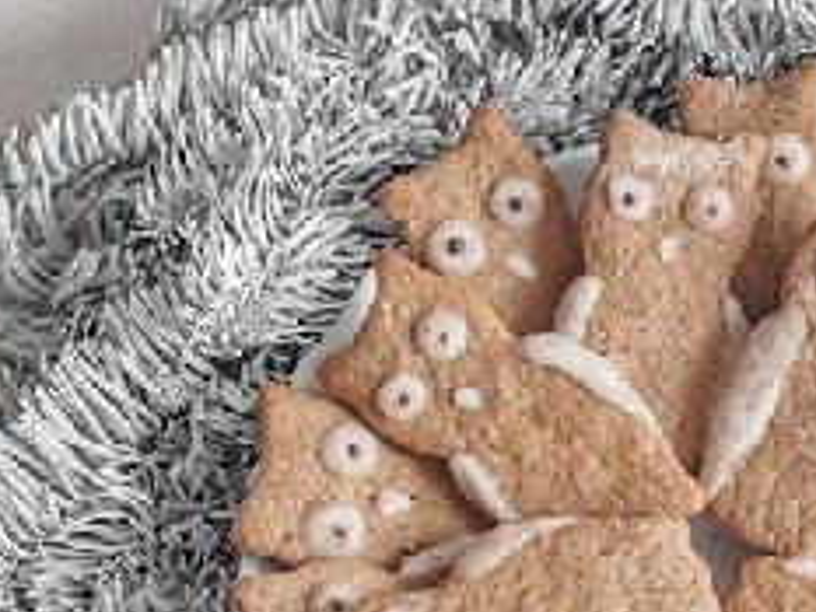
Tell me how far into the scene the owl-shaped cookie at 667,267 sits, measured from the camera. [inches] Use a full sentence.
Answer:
The owl-shaped cookie at 667,267 sits 32.8 in from the camera.
